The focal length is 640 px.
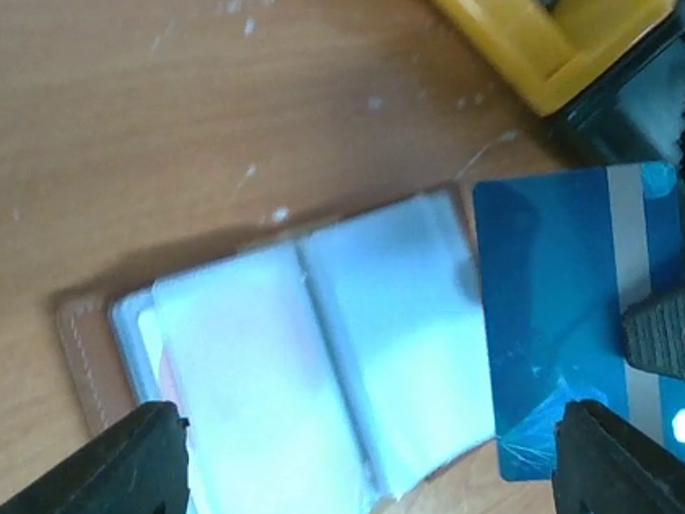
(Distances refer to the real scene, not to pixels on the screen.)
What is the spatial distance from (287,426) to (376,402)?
3.5cm

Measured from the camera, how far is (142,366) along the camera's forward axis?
0.592ft

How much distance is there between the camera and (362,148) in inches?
9.94

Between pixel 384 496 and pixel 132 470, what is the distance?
16.1 cm

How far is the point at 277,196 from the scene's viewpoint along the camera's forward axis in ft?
0.746

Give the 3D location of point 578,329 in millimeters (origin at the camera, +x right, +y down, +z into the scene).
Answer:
(64, 19, 171)

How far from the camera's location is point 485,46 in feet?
0.872

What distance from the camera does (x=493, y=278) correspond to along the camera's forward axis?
17.4 cm

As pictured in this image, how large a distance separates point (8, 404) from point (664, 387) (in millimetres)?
175

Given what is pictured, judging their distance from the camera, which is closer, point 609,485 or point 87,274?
point 609,485

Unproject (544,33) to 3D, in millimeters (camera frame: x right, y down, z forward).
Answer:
(86, -95, 261)

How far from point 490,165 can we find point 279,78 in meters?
0.113

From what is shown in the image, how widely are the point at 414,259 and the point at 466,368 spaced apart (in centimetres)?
4.7

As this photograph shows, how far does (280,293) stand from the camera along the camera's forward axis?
0.208 metres

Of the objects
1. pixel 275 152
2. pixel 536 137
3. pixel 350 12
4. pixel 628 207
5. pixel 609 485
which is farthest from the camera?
pixel 536 137

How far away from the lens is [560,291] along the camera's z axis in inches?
6.74

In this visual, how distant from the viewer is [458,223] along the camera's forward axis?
257mm

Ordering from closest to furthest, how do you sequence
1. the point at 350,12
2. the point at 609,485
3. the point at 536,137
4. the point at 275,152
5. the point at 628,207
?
the point at 609,485, the point at 628,207, the point at 275,152, the point at 350,12, the point at 536,137

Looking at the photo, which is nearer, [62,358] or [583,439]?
[583,439]

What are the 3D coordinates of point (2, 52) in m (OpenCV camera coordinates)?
(-0.099, -0.059, 0.182)

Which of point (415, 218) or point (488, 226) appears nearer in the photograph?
point (488, 226)

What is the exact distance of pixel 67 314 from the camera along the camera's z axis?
0.600 ft

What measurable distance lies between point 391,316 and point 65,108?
0.418 feet
